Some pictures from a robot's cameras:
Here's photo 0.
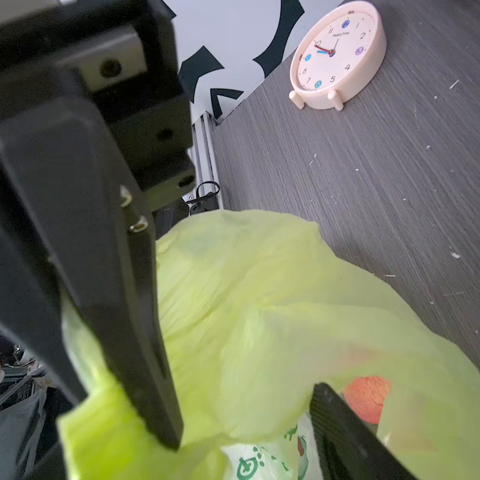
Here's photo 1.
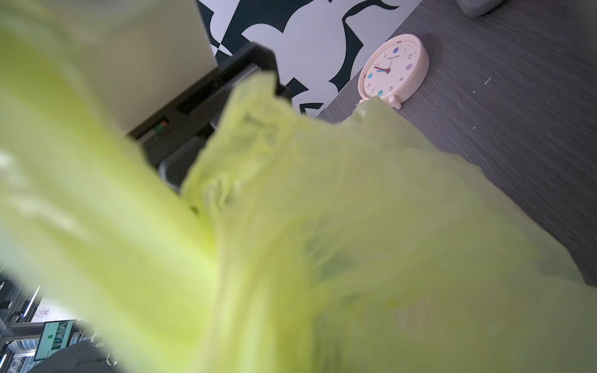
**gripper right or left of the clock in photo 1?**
Left.

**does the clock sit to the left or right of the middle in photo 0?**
Right.

